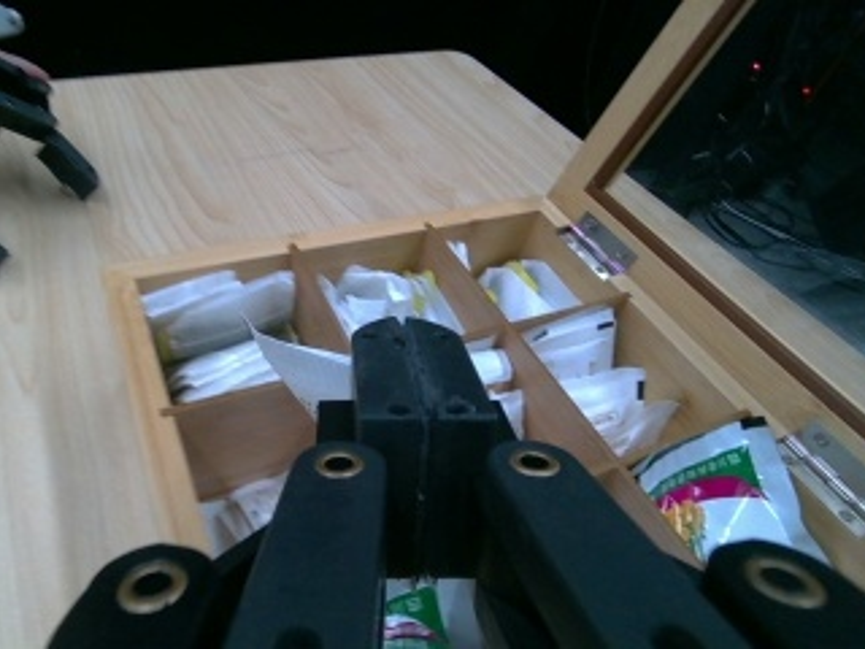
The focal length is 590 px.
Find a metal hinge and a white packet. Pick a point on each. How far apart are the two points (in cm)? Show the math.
Metal hinge: pixel (842, 479), depth: about 21.4 cm
White packet: pixel (714, 479), depth: about 21.9 cm
Offset in the image plane: about 4.4 cm
Depth offset = 21.9 - 21.4 = 0.5 cm
Straight-line distance = sqrt(offset in the image plane^2 + depth offset^2) = sqrt(4.4^2 + 0.5^2) = 4.4 cm
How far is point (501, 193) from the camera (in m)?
0.454
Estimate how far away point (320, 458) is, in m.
0.070
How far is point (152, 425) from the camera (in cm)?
19.1
